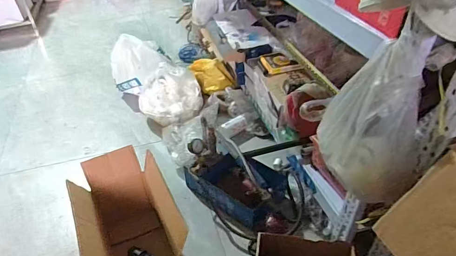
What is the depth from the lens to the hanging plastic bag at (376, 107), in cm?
64.0
